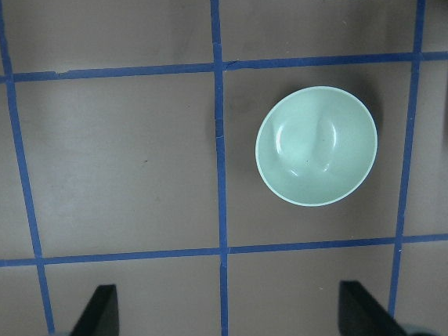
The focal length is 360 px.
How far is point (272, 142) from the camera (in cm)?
44.2
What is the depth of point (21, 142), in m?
0.443
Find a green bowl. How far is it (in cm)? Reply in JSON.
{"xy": [316, 146], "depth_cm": 45.1}
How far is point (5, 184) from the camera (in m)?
0.456
